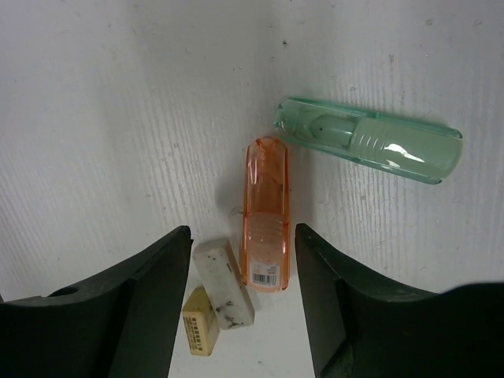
Q: Estimate depth: the small white speckled block located at column 217, row 268. In m, please.
A: 0.174 m
Q: Left/right offset of the small white speckled block located at column 217, row 268 with respect to the end effector? In m, please.
A: 0.015 m left
Q: How far across, left or right, is the green tube located at column 420, row 151 from the jaws? In m, please.
A: 0.080 m right
Q: How far ahead of the fingertips is the green tube located at column 420, row 151, measured along the gripper's pointing direction? In m, please.
A: 0.021 m
